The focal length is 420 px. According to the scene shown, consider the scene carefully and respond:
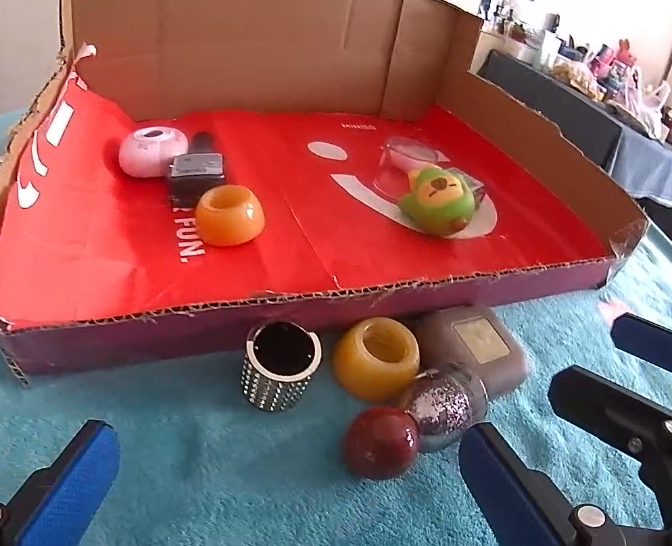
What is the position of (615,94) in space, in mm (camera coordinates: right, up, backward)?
(1039, 666, -1176)

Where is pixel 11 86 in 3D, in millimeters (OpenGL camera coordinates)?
(-1023, 649, -956)

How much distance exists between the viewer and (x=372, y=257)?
0.226 m

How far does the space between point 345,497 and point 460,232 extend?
7.68 inches

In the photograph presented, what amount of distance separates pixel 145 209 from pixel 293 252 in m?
0.090

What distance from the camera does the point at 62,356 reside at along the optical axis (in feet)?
0.409

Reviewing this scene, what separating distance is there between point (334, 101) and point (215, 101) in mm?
113

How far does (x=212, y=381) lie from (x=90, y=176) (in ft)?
0.476

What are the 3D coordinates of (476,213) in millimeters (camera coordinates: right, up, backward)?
(106, 46, -302)

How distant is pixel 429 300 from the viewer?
0.176 meters

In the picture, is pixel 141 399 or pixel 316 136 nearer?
pixel 141 399

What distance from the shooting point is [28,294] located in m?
0.126

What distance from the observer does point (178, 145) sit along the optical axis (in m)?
0.243

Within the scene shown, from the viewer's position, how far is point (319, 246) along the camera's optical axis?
222 mm

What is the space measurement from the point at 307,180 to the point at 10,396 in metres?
0.219

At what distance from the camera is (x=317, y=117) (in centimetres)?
37.4

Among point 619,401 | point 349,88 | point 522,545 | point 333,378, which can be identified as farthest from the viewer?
point 349,88

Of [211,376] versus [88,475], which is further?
[211,376]

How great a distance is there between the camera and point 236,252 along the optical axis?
0.677 ft

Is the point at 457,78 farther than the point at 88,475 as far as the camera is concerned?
Yes

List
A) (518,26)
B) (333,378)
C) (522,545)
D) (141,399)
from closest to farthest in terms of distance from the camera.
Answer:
(522,545), (141,399), (333,378), (518,26)

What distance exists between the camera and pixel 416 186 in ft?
0.828

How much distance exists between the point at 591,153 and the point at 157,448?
1.261m
